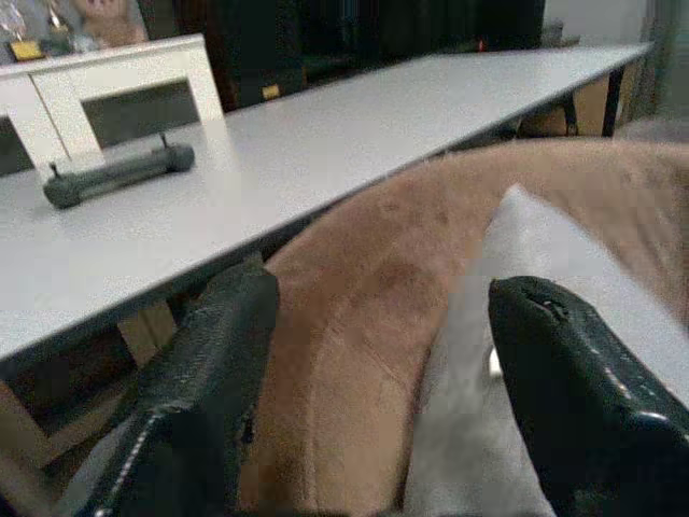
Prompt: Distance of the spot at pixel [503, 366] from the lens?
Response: 0.096 m.

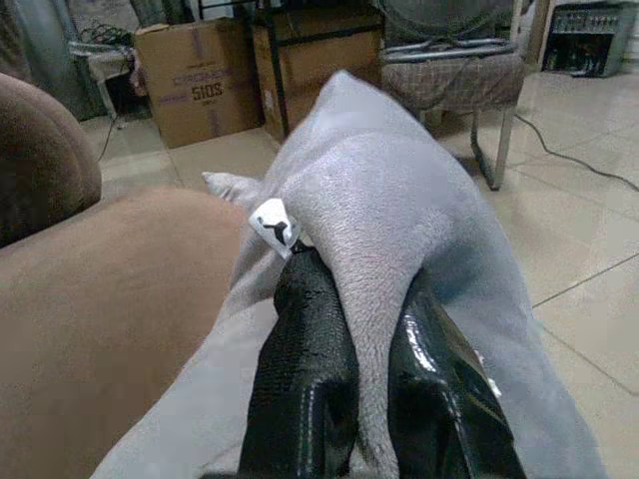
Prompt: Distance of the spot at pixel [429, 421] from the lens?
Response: 0.056 m.

